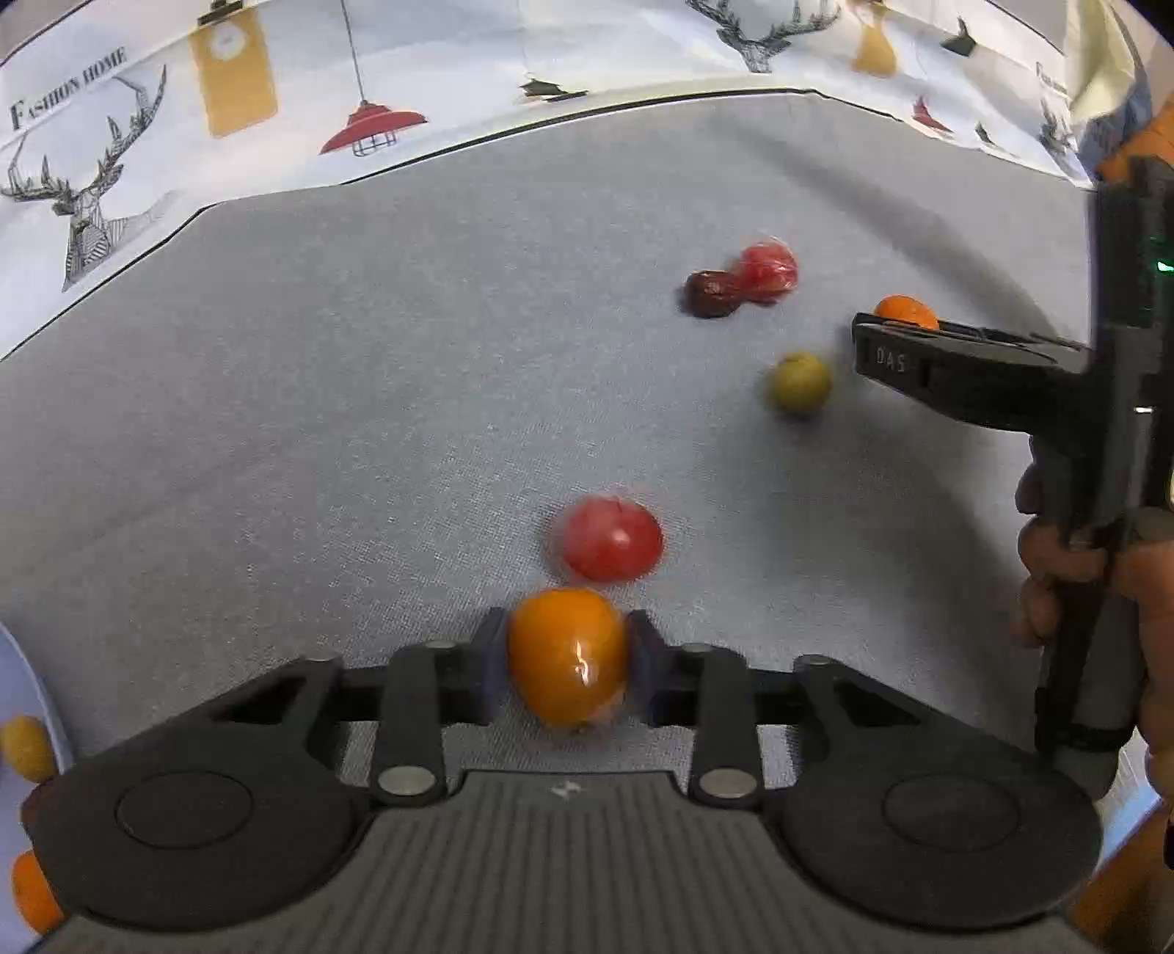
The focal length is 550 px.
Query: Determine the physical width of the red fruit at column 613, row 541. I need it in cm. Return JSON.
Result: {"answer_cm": 3}
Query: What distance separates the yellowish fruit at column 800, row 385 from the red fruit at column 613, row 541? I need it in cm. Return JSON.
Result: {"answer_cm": 10}
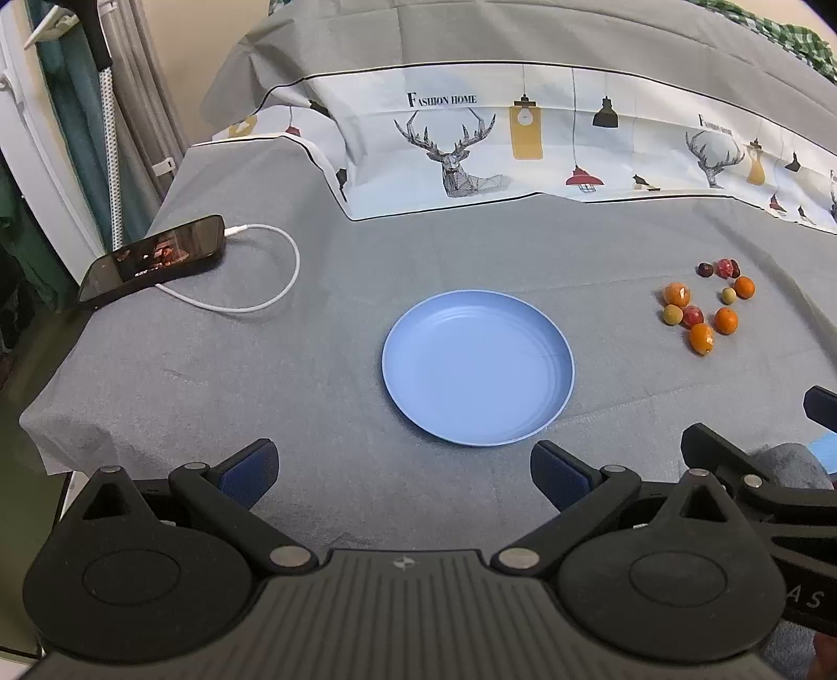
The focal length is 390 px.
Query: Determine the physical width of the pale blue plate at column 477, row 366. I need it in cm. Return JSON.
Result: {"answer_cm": 20}
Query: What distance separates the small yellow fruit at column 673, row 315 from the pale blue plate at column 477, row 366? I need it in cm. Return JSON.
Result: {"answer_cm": 27}
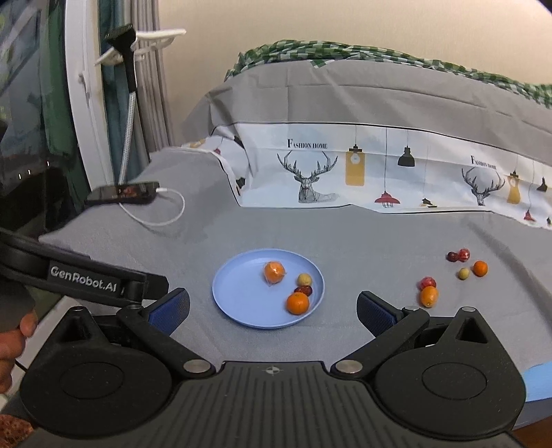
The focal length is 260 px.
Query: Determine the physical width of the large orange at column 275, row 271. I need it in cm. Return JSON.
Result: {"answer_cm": 4}
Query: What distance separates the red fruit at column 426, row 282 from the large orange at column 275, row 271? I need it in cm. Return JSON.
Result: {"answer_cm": 29}
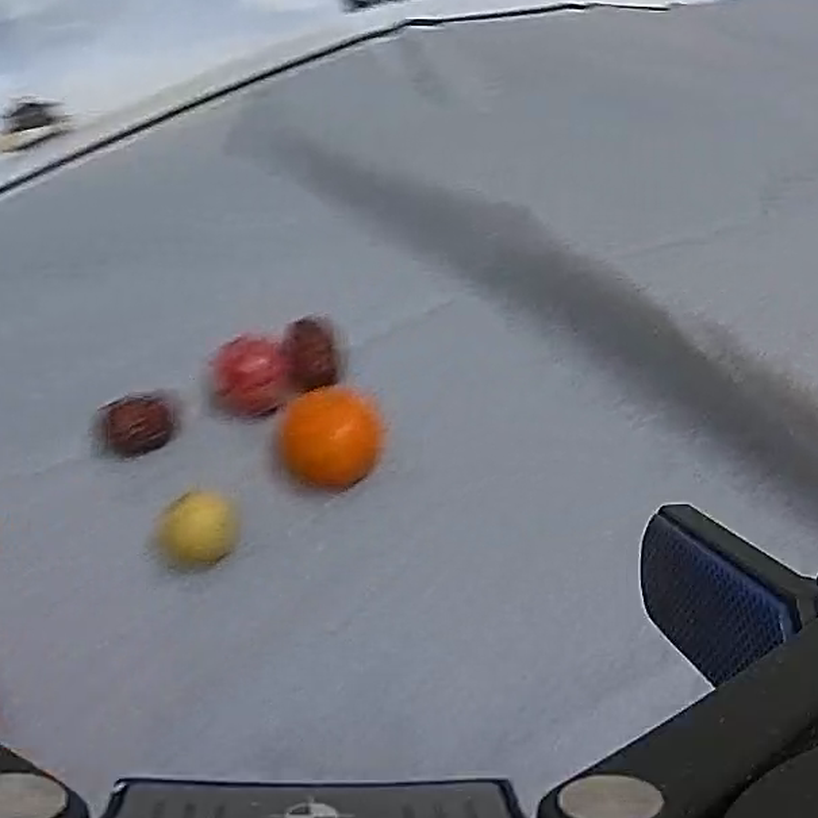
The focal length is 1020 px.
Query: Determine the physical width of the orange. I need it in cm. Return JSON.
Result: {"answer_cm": 4}
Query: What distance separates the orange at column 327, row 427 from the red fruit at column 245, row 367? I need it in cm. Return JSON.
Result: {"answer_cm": 5}
